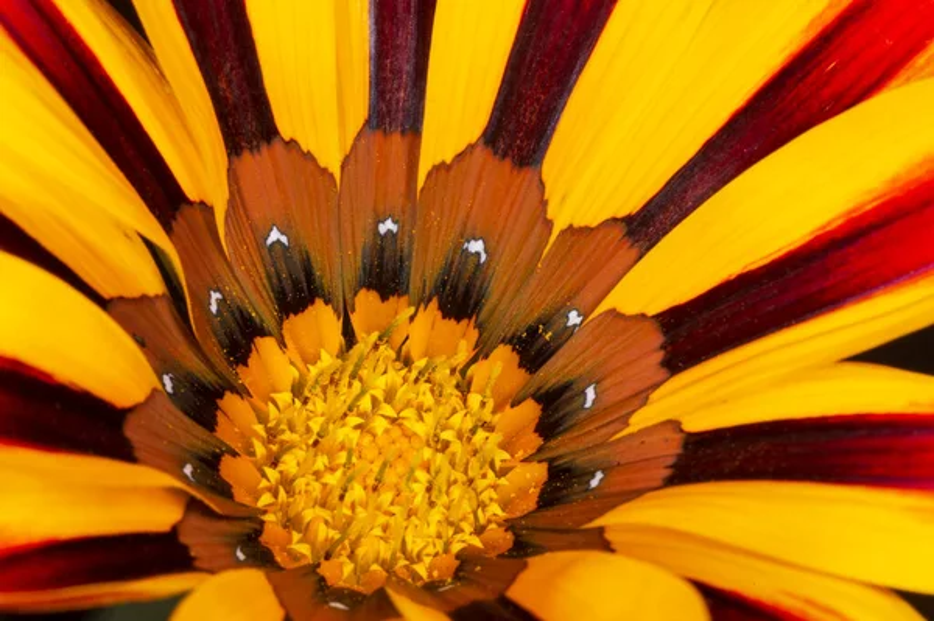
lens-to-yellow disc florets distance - 5 inches
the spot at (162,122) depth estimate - 5 inches
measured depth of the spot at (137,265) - 4 inches
